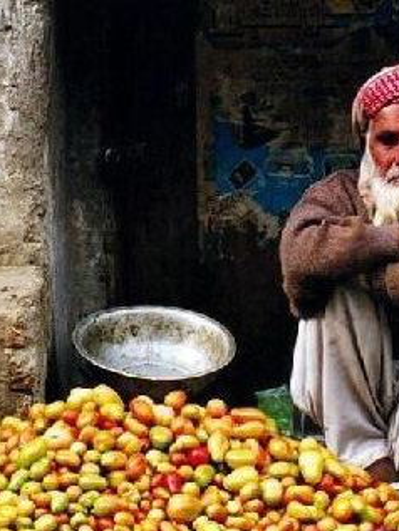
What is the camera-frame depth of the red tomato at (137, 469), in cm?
454.3
